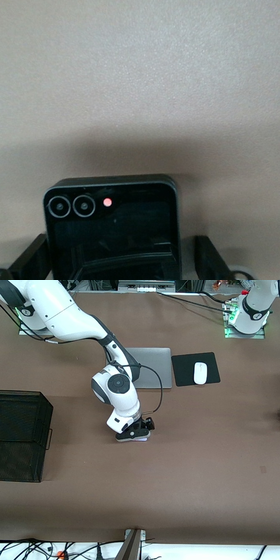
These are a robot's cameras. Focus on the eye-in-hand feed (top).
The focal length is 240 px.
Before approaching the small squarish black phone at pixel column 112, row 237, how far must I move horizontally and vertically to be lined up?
left by 0.4cm, then up by 1.9cm

